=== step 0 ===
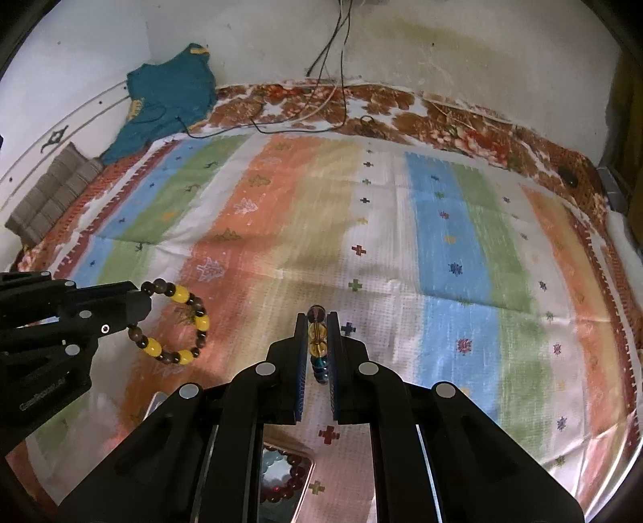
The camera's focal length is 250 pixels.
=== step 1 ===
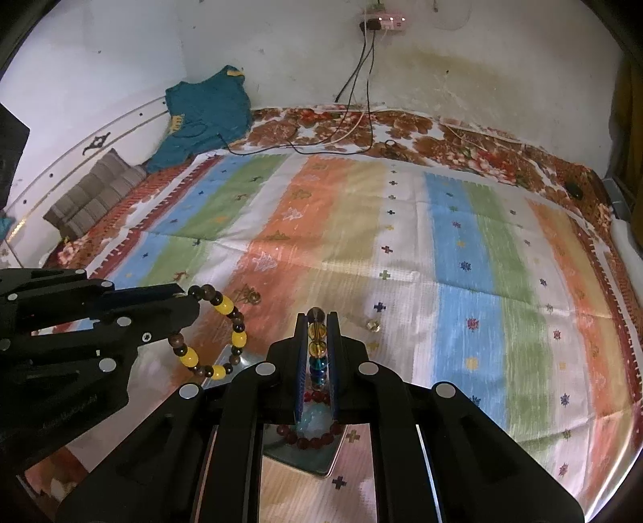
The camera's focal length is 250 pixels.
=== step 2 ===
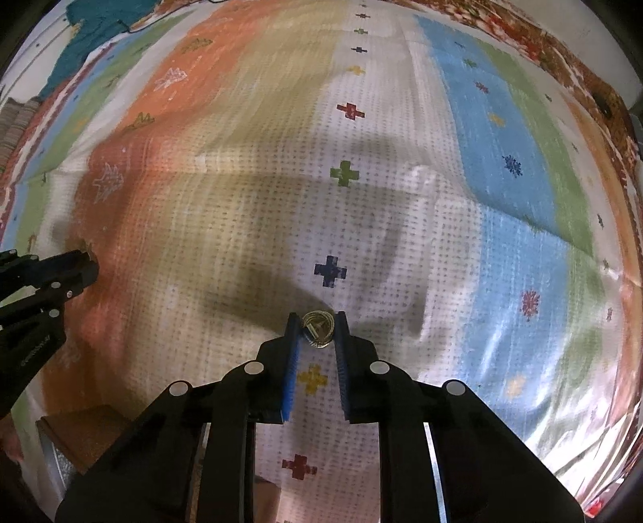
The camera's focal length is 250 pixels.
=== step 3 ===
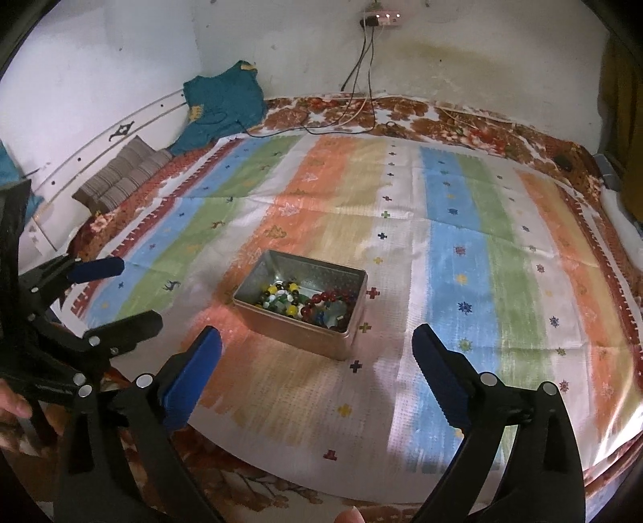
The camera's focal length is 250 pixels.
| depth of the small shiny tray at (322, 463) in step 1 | 19 centimeters. |
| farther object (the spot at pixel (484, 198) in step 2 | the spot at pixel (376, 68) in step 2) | The spot at pixel (376, 68) in step 2. |
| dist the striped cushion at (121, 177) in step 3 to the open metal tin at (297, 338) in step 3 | 88 centimeters. |
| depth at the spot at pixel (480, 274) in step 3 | 35 centimeters. |
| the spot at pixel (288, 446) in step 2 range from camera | 11 centimeters. |
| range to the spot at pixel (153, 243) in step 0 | 34 centimeters. |
